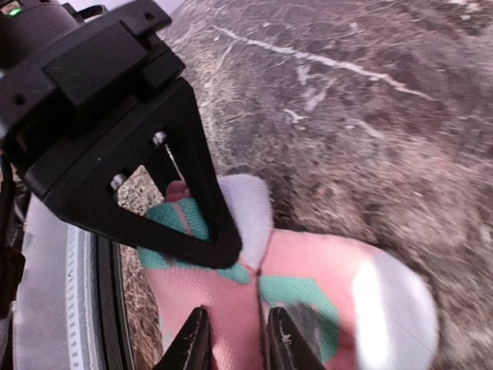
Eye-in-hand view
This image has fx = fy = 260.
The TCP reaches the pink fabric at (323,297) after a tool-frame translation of 1.3 in right, 0.4 in up and 0.1 in forward.
